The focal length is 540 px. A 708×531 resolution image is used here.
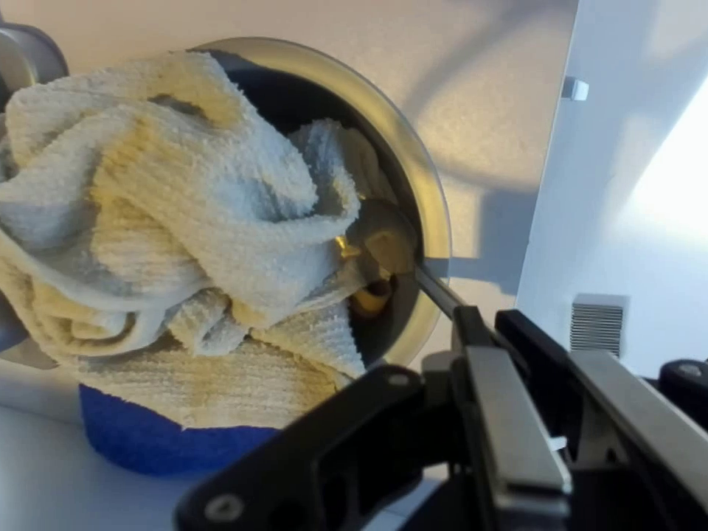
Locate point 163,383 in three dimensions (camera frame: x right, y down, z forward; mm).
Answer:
(-83, 52, 245)

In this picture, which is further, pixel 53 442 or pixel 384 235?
pixel 53 442

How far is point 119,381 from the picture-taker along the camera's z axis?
9.60 inches

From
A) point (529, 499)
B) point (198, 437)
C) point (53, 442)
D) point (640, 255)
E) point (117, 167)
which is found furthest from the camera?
point (640, 255)

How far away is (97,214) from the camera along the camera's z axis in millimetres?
209

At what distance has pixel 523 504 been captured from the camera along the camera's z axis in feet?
0.23

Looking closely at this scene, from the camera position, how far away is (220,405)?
0.24 metres

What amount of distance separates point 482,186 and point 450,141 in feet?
0.07

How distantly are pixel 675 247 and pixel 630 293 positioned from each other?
2.90 inches

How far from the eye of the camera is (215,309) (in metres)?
0.23

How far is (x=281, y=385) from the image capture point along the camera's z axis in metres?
0.24

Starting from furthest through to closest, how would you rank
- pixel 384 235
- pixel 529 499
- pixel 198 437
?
pixel 198 437 > pixel 384 235 > pixel 529 499

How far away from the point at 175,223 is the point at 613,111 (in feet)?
1.77

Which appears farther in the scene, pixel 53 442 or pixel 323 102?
pixel 53 442

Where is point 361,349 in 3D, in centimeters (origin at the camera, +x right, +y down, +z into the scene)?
(0.4, 3.9, 24.9)

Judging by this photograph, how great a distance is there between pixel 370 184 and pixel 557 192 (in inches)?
17.68

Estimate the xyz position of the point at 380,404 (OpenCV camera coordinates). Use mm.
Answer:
(5, 27, 105)

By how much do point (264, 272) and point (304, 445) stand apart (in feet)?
0.38

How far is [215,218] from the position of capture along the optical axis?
0.593 ft

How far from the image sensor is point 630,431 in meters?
0.09

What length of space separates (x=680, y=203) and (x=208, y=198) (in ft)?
1.90

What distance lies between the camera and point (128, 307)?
20.0 centimetres

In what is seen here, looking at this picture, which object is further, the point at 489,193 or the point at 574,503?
the point at 489,193
